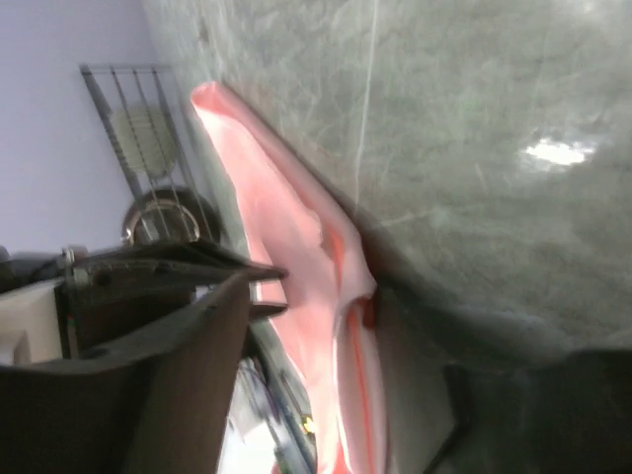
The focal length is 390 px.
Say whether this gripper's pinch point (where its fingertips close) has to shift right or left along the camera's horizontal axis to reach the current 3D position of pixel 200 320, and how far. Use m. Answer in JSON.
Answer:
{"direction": "left", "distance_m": 0.025}

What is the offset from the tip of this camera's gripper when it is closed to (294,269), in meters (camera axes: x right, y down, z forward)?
(-0.012, 0.002, 0.088)

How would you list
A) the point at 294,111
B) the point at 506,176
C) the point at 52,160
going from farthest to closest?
the point at 52,160, the point at 294,111, the point at 506,176

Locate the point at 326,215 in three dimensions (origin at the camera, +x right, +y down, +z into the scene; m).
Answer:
(0.001, -0.008, 0.166)

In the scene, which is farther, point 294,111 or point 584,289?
point 294,111

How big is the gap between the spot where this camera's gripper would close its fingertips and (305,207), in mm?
43

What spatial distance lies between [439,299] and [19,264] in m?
0.294

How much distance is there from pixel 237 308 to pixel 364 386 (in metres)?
0.067

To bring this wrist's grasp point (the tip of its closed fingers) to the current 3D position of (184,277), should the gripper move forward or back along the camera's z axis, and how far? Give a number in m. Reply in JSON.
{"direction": "forward", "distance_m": 0.091}

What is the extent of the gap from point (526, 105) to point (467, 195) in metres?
0.027

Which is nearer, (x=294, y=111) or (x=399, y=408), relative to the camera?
(x=399, y=408)

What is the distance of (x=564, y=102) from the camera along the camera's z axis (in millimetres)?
65

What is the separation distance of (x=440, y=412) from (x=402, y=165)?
0.070 m

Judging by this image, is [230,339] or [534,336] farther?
[230,339]

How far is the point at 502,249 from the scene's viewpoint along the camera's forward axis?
8.9cm

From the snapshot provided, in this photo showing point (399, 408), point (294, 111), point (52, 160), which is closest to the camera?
point (399, 408)

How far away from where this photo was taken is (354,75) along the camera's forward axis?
0.401 feet

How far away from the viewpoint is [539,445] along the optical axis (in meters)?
0.042

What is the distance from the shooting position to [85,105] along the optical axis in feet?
2.380

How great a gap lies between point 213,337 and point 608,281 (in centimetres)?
9.1

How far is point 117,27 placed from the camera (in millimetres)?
694

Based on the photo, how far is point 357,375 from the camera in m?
0.162

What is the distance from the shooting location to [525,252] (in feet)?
0.273

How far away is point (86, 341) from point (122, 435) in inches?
7.28

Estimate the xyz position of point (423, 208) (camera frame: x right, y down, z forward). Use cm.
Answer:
(2.9, -0.8, 11.2)

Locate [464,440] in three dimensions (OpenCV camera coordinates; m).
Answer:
(0.022, 0.032, 0.061)

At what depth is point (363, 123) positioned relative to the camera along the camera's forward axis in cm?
12.7
